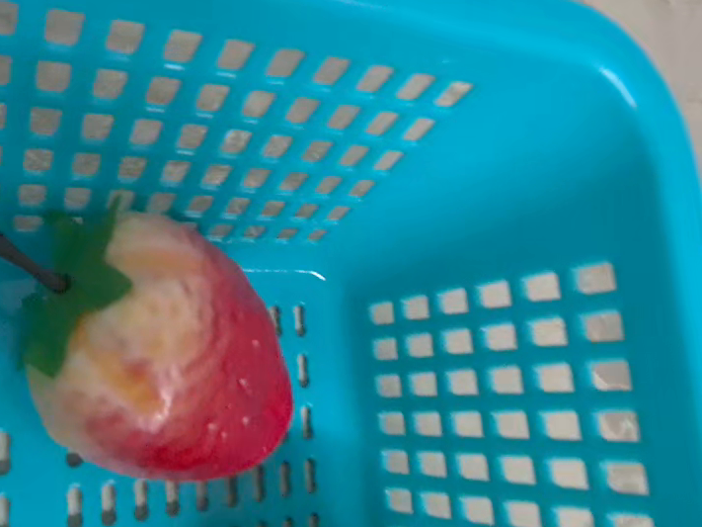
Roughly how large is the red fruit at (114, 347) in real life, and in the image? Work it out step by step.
Real size ~ 6.0 cm
Opposite edges: (25, 347), (278, 347)
Size in the image = 278 - 25 = 253 px
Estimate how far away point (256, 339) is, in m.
0.16
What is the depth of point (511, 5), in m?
0.14
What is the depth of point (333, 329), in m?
0.22
